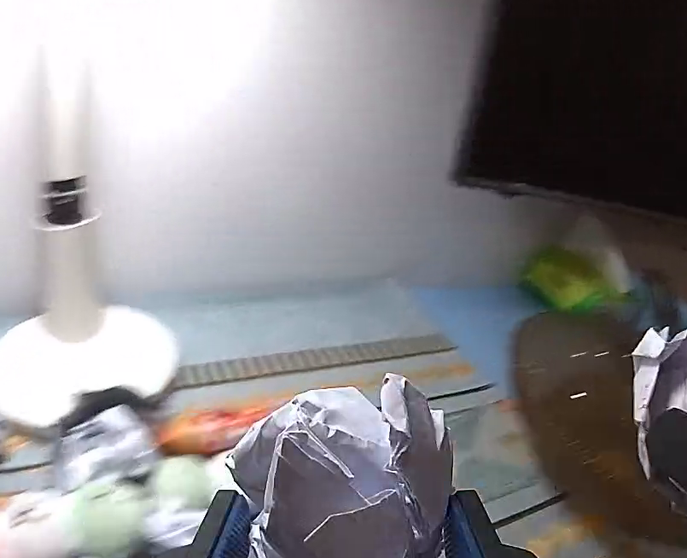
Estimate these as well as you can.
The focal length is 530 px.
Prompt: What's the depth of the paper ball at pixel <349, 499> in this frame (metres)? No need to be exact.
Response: 0.10m

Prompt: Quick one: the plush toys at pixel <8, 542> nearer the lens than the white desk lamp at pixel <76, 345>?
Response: yes

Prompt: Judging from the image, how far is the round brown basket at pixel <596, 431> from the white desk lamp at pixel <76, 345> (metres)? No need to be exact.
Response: 0.43m

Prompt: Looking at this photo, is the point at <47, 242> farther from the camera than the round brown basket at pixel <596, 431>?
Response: no

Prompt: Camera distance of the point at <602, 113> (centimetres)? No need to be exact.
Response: 45cm

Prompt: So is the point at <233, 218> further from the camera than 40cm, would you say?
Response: yes

